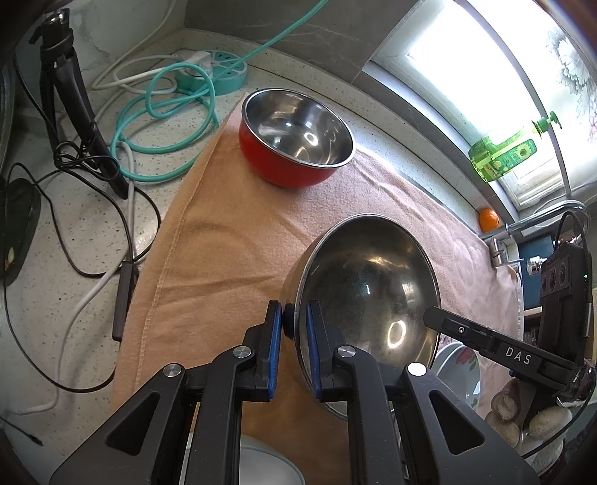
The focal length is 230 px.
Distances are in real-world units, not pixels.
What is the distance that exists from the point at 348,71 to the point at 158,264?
0.423 meters

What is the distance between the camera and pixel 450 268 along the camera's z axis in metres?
0.296

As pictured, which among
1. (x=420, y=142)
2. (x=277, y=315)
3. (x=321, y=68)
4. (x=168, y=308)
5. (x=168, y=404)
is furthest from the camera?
(x=420, y=142)

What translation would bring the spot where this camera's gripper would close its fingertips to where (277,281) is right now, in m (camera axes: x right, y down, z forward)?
(-0.014, -0.007, 0.059)

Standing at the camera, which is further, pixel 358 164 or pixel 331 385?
pixel 358 164

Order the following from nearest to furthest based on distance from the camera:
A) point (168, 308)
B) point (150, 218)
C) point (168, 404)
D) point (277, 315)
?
1. point (168, 404)
2. point (277, 315)
3. point (168, 308)
4. point (150, 218)

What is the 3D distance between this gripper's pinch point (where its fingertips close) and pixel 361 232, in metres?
0.077

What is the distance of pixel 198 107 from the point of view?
255 millimetres

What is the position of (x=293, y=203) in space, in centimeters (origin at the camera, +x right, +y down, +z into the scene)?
(-0.1, -4.2, 21.7)

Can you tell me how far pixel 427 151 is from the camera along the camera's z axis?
1.346 feet

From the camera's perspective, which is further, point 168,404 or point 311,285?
point 311,285

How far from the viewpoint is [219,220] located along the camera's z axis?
0.183 metres

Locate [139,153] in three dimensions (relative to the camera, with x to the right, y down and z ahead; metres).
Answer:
(-0.180, -0.110, 0.206)

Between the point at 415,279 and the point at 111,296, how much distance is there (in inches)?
10.87

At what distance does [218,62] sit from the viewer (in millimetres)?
260

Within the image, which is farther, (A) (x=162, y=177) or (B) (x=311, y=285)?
(A) (x=162, y=177)

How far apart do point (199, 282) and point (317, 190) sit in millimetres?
148

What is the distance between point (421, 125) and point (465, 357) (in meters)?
0.429

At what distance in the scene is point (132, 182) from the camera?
0.186 m

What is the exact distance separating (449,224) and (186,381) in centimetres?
42.3

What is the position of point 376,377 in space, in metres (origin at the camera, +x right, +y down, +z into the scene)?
(0.027, 0.042, 0.063)

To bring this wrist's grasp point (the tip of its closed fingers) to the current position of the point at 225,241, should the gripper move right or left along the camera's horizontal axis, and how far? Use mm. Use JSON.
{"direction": "left", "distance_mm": 56}

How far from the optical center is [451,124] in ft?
1.393

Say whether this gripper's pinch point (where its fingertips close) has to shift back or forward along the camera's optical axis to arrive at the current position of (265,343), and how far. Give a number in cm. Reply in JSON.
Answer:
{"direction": "back", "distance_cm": 4.5}

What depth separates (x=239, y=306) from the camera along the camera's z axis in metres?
0.174

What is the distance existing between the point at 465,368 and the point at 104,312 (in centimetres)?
41.5

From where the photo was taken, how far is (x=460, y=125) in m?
0.418
